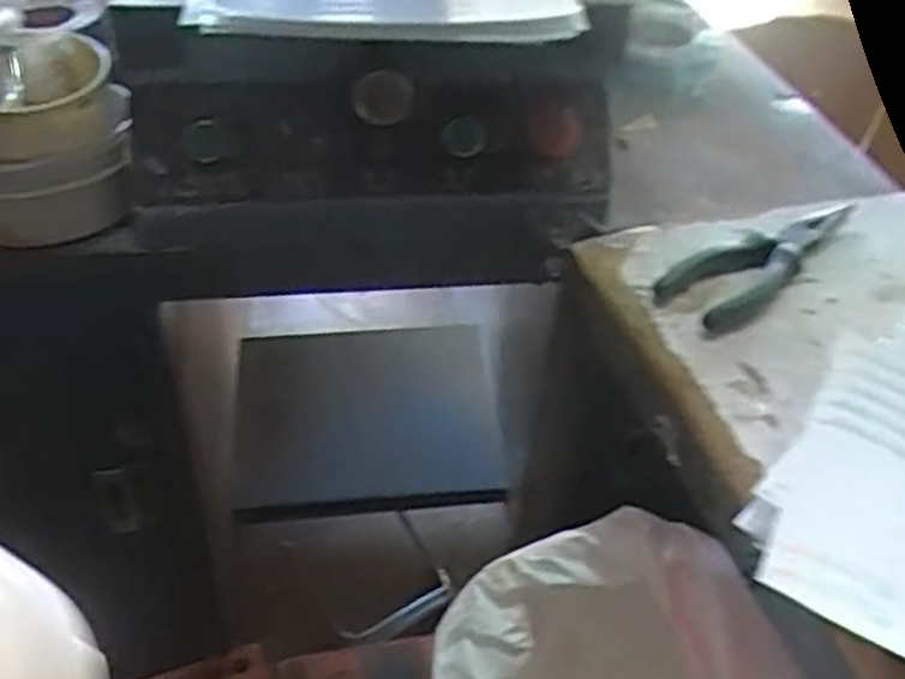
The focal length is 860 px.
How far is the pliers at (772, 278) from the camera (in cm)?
55.7
